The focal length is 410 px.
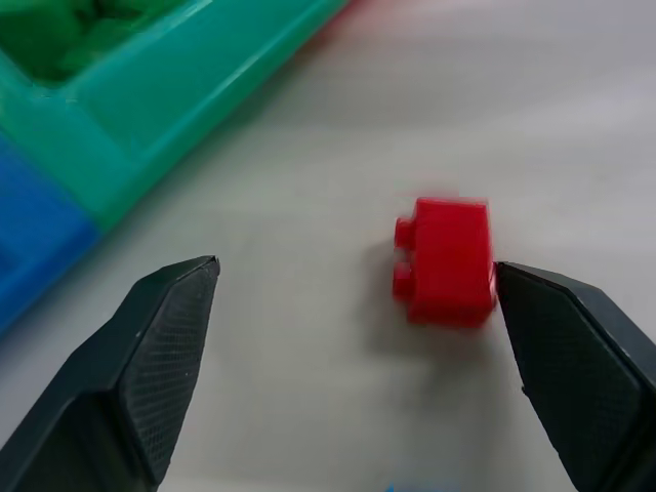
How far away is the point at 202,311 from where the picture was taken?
89 mm

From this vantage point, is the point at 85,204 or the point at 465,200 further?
the point at 465,200

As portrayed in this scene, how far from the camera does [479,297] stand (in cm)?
9.6

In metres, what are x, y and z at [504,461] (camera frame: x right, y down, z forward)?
(0.039, 0.047, 0.087)

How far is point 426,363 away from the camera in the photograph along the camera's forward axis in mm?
105

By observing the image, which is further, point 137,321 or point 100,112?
point 100,112

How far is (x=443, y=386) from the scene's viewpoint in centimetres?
10.1

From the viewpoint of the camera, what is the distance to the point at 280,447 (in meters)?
0.095

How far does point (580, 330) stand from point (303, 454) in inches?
2.58

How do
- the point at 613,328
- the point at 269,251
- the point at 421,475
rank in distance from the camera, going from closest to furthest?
1. the point at 613,328
2. the point at 421,475
3. the point at 269,251

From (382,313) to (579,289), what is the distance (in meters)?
0.051

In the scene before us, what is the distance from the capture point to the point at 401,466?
0.092 metres

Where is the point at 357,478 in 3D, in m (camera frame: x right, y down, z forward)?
(0.007, 0.053, 0.091)

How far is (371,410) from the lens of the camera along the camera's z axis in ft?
0.328

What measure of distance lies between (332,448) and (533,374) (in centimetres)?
4.9

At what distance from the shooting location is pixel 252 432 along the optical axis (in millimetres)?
96

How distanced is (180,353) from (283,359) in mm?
37
